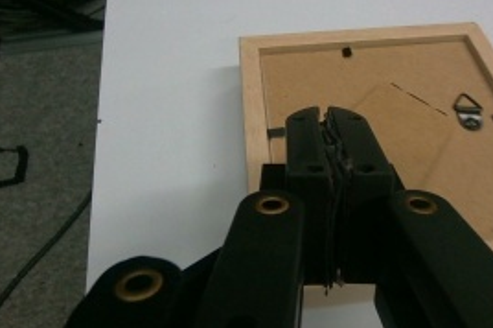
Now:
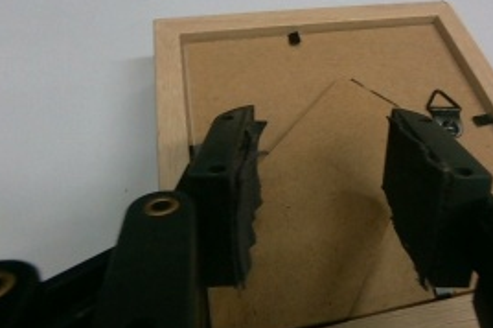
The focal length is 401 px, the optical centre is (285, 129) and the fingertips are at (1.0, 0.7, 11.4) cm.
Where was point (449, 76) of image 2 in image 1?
[474, 83]
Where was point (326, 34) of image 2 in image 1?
[373, 48]
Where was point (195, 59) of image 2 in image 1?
[270, 67]
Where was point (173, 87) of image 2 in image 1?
[255, 87]
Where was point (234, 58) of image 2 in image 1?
[300, 66]
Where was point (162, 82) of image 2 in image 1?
[247, 83]
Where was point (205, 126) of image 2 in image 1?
[280, 117]
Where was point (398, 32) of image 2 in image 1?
[432, 47]
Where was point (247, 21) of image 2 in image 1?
[310, 38]
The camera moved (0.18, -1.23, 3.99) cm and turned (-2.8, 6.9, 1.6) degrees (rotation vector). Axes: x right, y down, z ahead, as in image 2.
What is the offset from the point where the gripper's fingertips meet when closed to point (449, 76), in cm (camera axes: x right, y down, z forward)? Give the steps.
Same point in image 1: (474, 83)
Lens distortion: small
With the camera's turn undone = (474, 83) rotated by (2.8, -6.9, -1.6) degrees = (417, 61)
Disparity in x = 417 - 449 = -32 px
Pixels from centre = 417 - 285 = 132 px
Depth = (focal length * move right - pixels from centre * move ahead) / disparity = (401 * 0.18 - 132 * 3.99) / (-32) = (72.18 - 526.68) / (-32) = -454.5 / (-32) = 14.2 cm
Right of the camera = (x - centre x) * depth / focal length = (449 - 285) * 14.2 / 401 = 5.8 cm
Down from the camera = (y - centre y) * depth / focal length = (76 - 129) * 14.2 / 401 = -1.9 cm
Offset = (right, down, depth) - fingertips = (5.8, -1.9, 14.2) - (1.0, 0.7, 11.4) = (4.8, -2.6, 2.8) cm
Would closing now pinch that exact spot? no
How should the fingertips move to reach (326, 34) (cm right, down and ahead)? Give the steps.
Same point in image 1: (373, 48)
Lens distortion: small
With the camera's turn undone = (373, 48) rotated by (2.8, -6.9, -1.6) degrees = (322, 27)
Disparity in y = 27 - 34 = -7 px, too small to triangulate
Depth ≈ 15.4 cm
Right of the camera = (x - centre x) * depth / focal length = (326 - 285) * 15.4 / 401 = 1.6 cm
Down from the camera = (y - centre y) * depth / focal length = (34 - 129) * 15.4 / 401 = -3.6 cm
Offset = (right, down, depth) - fingertips = (1.6, -3.6, 15.4) - (1.0, 0.7, 11.4) = (0.6, -4.3, 4.0) cm
Would closing now pinch that exact spot? no
